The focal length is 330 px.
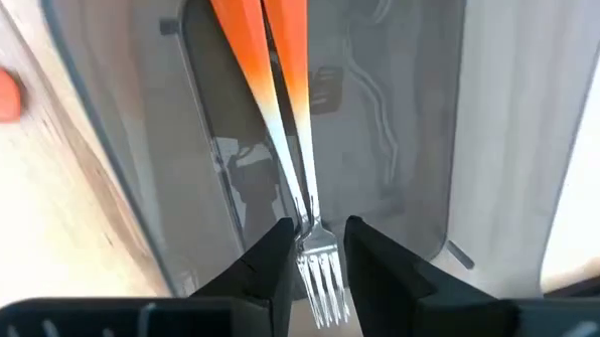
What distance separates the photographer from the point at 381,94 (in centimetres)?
15.8

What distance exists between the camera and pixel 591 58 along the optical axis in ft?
0.571

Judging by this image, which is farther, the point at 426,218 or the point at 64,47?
the point at 426,218

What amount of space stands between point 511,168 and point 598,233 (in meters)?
0.109

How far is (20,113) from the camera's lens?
0.129m

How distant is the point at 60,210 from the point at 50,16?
0.085 m

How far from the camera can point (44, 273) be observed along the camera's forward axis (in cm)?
16.2

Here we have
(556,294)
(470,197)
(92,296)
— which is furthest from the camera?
(556,294)

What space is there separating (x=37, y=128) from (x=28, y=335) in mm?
132

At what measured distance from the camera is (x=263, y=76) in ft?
0.368

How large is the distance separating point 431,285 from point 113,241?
0.514ft

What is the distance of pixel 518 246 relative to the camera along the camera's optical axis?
22.8 cm

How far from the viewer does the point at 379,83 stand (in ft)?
0.509

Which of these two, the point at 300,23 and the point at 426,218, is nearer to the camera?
the point at 300,23

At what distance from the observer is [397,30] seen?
0.146 metres

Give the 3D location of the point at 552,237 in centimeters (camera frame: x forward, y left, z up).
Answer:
(23.1, -17.6, -4.9)

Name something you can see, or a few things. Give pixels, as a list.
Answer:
- orange-handled fork [297, 109]

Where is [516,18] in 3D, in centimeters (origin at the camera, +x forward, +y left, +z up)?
(15.5, -10.1, 7.0)
